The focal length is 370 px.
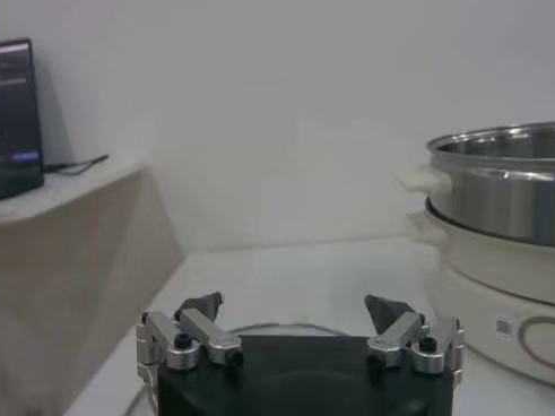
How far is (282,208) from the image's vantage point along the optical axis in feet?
2.502

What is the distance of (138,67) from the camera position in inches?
28.82

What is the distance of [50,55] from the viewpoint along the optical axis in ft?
2.452

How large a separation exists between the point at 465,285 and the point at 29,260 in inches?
35.79

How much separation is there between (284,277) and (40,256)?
0.603 meters

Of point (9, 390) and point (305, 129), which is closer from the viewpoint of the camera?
point (305, 129)

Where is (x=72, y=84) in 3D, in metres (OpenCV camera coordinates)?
(-0.414, -0.250, 0.755)

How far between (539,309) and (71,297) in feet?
2.998

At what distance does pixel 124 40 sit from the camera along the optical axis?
0.723m

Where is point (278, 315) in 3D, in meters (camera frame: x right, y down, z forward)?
(0.002, 0.154, 0.529)

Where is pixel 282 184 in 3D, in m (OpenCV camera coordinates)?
(0.009, -0.046, 0.752)

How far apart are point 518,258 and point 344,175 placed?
43.1 centimetres

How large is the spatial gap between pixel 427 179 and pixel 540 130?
0.795 feet

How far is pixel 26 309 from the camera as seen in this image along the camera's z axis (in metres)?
0.898

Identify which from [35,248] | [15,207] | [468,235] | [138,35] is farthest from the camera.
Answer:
[35,248]

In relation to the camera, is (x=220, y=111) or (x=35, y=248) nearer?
(x=220, y=111)

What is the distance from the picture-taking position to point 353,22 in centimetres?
67.0

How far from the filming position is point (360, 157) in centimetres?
72.2

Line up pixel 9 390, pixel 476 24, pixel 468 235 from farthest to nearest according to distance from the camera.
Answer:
1. pixel 9 390
2. pixel 476 24
3. pixel 468 235

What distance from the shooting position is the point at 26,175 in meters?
0.548

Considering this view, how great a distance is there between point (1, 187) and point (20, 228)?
0.410 m

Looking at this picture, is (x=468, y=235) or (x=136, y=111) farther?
(x=136, y=111)

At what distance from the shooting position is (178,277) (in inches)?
27.79
